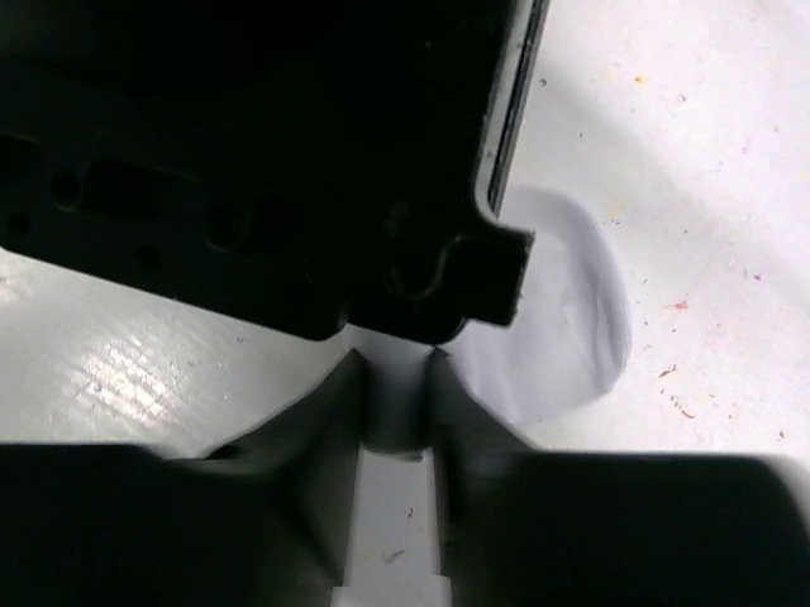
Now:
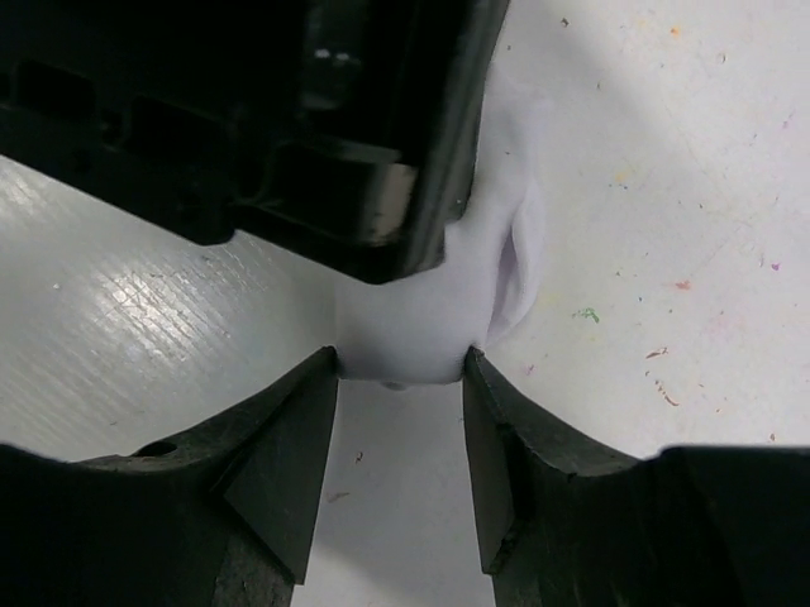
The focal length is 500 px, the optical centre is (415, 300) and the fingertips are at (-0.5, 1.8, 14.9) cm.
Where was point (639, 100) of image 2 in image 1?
[618, 143]
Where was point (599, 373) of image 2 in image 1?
[620, 398]
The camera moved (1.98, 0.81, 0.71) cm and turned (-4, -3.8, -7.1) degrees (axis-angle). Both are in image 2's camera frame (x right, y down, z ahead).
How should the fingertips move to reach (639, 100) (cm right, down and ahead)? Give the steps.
Match in image 1: (618, 143)
Lens distortion: small
Without the rotation = (618, 143) rotated by (4, 3.8, 7.1) degrees = (684, 128)
Shift in x = 684 - 639 = 45 px
Pixels from centre = 684 - 415 = 269 px
Depth = (focal length * move right - pixels from centre * move ahead) / shift = (500 * 1.98 - 269 * 0.71) / 45 = (990 - 190.99) / 45 = 799.01 / 45 = 17.8 cm
Right of the camera = (x - centre x) * depth / focal length = (639 - 415) * 17.8 / 500 = 8.0 cm
Down from the camera = (y - centre y) * depth / focal length = (100 - 300) * 17.8 / 500 = -7.1 cm
From the fingertips = (right, down, depth) - fingertips = (8.0, -7.1, 17.8) - (-0.5, 1.8, 14.9) = (8.5, -8.9, 2.9) cm
Between the fingers? no
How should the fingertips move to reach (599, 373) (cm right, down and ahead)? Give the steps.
Match in image 1: (620, 398)
Lens distortion: small
Without the rotation = (620, 398) rotated by (4, 3.8, 7.1) degrees = (645, 391)
Shift in x = 645 - 599 = 46 px
Pixels from centre = 645 - 415 = 230 px
Depth = (focal length * move right - pixels from centre * move ahead) / shift = (500 * 1.98 - 230 * 0.71) / 46 = (990 - 163.3) / 46 = 826.7 / 46 = 18.0 cm
Right of the camera = (x - centre x) * depth / focal length = (599 - 415) * 18.0 / 500 = 6.6 cm
Down from the camera = (y - centre y) * depth / focal length = (373 - 300) * 18.0 / 500 = 2.6 cm
From the fingertips = (right, down, depth) - fingertips = (6.6, 2.6, 18.0) - (-0.5, 1.8, 14.9) = (7.1, 0.8, 3.1) cm
Between the fingers? no
